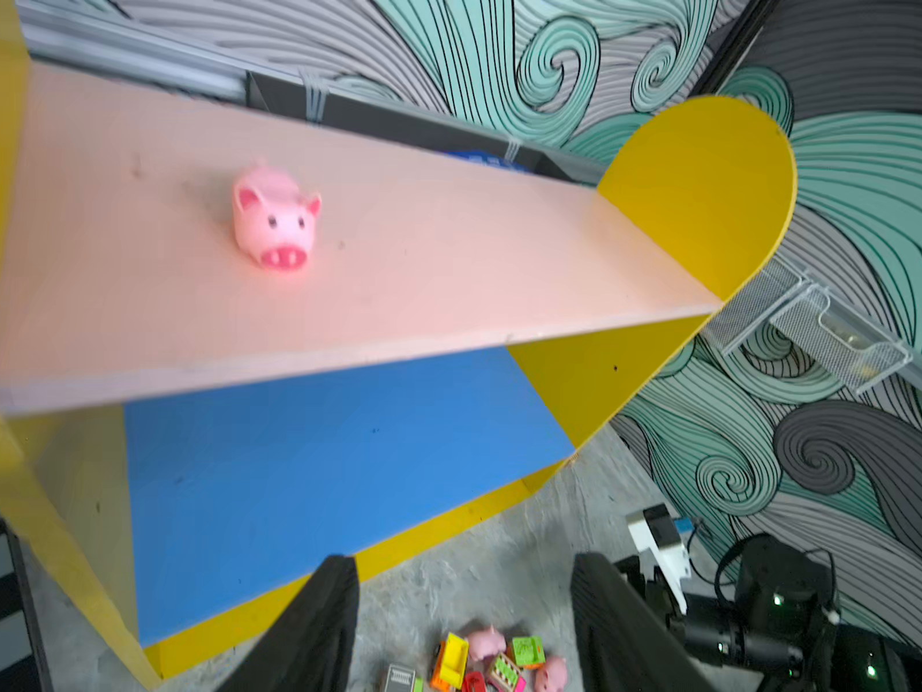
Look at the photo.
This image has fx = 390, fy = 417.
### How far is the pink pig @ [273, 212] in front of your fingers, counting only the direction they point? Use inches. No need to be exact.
approximately 4 inches

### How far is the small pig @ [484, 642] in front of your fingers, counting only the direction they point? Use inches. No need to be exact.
approximately 8 inches

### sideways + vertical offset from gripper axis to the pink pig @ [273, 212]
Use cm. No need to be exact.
left: 7 centimeters, up: 7 centimeters

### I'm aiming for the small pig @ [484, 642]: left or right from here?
right

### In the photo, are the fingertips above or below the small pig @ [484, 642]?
above

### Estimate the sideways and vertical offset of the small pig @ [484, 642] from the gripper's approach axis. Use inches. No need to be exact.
right: 1 inch, then down: 16 inches

